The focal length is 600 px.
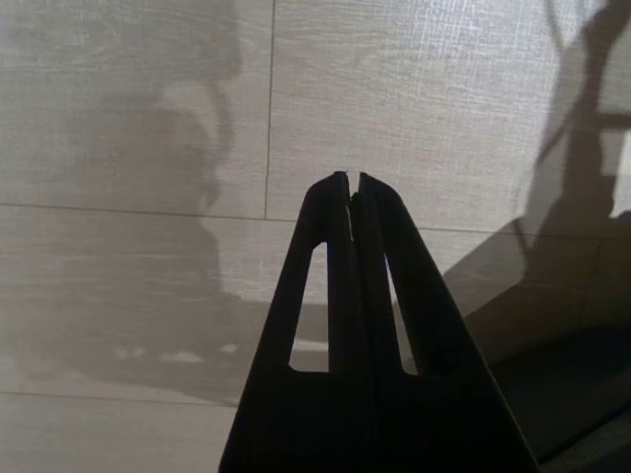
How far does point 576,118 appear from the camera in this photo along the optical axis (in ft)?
1.56

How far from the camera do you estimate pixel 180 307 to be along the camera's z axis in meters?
0.55

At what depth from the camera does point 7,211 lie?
507mm

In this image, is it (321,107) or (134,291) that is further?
(134,291)

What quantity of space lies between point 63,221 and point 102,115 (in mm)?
104

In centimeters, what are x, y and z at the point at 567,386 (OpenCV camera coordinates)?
(20.4, 12.0, 49.1)

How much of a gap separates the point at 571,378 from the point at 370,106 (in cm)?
27.7

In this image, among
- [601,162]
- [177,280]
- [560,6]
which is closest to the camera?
[560,6]

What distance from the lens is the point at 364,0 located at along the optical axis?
439 millimetres

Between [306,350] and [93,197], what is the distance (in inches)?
9.08

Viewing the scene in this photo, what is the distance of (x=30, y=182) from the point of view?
0.50 meters

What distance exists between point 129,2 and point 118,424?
405 millimetres

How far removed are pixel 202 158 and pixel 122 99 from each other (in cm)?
7.8

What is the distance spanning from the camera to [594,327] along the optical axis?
556mm

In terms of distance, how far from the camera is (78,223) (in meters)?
0.51

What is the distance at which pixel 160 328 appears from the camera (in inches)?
21.85

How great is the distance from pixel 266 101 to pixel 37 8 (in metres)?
0.18

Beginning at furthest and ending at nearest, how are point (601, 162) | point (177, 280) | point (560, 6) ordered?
point (177, 280) > point (601, 162) > point (560, 6)

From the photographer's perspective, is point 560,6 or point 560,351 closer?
point 560,6

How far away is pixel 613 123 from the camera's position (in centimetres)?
47.8

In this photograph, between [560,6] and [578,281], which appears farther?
[578,281]

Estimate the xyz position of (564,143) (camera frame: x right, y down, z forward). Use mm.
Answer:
(200, -76, 485)

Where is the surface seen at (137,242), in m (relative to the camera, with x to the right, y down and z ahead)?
(-0.155, 0.005, 0.519)
